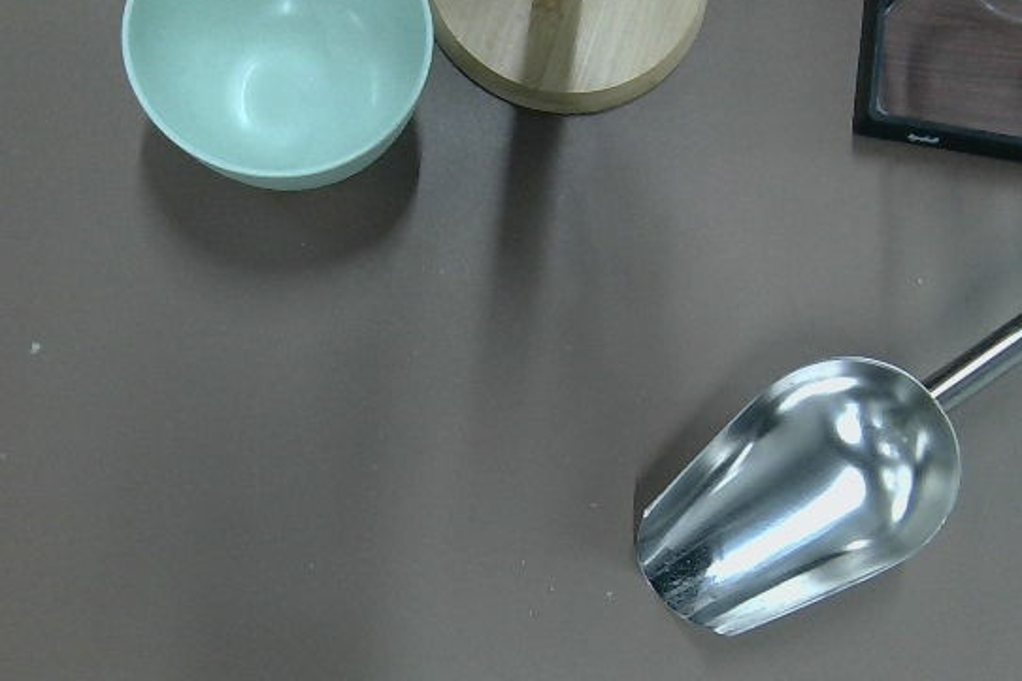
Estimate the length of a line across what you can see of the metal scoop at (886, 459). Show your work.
Actual span: about 9.1 cm
Opposite edges: (839, 358), (925, 542)
Span in pixels = sqrt((925 - 839)^2 + (542 - 358)^2) = 203 px
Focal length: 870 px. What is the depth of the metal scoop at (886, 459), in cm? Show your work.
Distance from the camera = focal length * actual span / span in pixels = 870 * 9.1 / 203 = 39.0 cm
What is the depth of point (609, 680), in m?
0.408
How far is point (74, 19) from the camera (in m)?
0.434
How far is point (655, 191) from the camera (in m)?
0.441
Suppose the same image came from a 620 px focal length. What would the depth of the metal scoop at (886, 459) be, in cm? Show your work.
Distance from the camera = focal length * actual span / span in pixels = 620 * 9.1 / 203 = 27.8 cm
